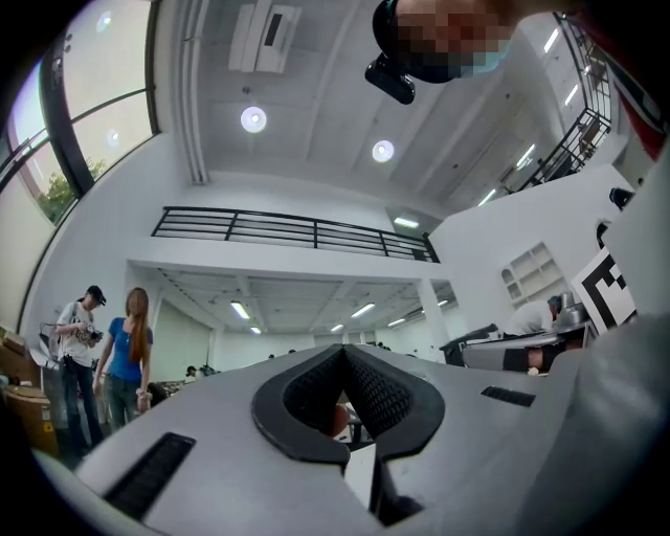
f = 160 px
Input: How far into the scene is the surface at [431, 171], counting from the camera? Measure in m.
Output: I'd say 4.149 meters.
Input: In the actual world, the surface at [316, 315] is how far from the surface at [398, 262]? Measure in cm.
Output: That's roughly 279.0 centimeters.
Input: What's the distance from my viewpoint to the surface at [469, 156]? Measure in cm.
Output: Roughly 367.6 centimeters.
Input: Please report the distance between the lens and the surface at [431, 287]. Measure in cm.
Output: 289.8 centimeters from the camera.
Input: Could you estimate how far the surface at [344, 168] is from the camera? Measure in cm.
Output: Around 416.0 centimeters.
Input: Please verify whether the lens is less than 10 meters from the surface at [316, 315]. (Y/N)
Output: Y
